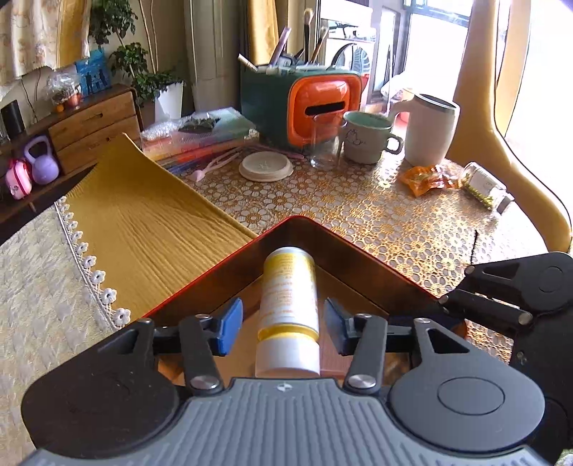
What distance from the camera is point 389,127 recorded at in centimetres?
39.1

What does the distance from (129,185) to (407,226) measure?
0.415 m

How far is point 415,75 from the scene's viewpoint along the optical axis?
2131 mm

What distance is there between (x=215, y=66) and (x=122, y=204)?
1329 millimetres

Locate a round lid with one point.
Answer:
(265, 165)

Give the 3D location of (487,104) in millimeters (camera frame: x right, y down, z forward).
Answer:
(688, -452, 620)

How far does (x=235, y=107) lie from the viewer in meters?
1.513

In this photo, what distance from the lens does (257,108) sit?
1.402 feet

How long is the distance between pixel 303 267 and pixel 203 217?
0.172 meters

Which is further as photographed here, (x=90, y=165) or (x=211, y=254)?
(x=90, y=165)

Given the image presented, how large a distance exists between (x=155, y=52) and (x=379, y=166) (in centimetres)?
151.6

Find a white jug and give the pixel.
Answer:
[431, 129]

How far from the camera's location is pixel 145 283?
0.843ft

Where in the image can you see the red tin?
(358, 251)

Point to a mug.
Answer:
(364, 138)

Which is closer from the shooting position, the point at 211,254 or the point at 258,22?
the point at 211,254

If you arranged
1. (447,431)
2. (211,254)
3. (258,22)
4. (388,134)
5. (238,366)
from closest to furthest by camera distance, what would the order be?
(447,431) → (238,366) → (211,254) → (388,134) → (258,22)

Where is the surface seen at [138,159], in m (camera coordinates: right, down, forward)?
(-0.231, -0.125, 0.369)

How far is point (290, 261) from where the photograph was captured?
0.214 metres

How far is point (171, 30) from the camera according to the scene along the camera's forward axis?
1.125m

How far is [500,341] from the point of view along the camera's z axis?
0.205 metres

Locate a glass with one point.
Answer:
(323, 142)

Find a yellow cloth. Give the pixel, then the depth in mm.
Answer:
(142, 229), 314 mm
